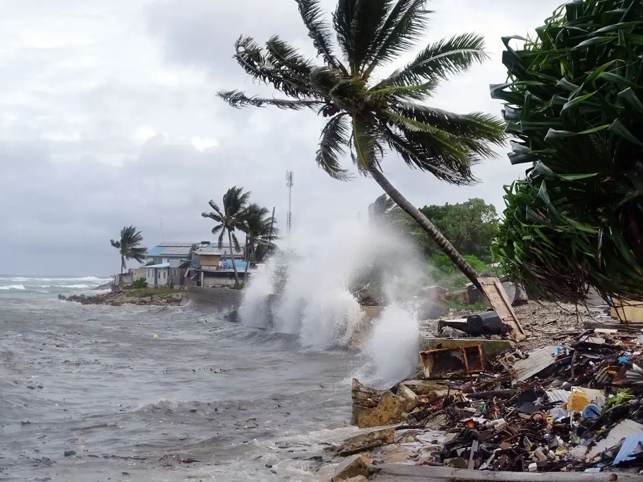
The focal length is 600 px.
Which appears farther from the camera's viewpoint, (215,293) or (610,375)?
(215,293)

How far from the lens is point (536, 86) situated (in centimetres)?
384

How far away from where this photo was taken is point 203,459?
28.9 feet

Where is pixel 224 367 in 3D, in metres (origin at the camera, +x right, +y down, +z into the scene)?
(-3.19, 4.17, 19.75)

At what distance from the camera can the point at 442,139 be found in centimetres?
1230

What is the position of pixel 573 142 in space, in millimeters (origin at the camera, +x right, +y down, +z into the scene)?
(1366, -535, 3289)

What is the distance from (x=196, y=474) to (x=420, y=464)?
10.5 feet

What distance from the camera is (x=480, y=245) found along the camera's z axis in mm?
41253

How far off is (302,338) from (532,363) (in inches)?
790

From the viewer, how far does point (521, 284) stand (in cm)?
502

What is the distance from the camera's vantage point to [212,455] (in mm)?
9009

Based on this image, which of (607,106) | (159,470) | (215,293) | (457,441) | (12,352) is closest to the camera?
(607,106)

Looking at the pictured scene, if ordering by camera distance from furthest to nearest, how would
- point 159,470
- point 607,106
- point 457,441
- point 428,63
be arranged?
point 428,63
point 159,470
point 457,441
point 607,106

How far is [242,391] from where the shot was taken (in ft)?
48.9

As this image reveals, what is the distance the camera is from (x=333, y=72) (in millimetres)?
12161

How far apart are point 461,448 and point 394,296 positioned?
1015 inches

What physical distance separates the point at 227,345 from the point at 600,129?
2671 centimetres

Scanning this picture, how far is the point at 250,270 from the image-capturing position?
200 ft

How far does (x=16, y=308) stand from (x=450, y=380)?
170ft

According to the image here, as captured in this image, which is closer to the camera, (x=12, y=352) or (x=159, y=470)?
(x=159, y=470)

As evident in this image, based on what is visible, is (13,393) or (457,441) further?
(13,393)

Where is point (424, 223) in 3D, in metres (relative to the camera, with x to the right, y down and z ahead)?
(2.22, -0.37, 13.02)

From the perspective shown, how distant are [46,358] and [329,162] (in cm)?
1352
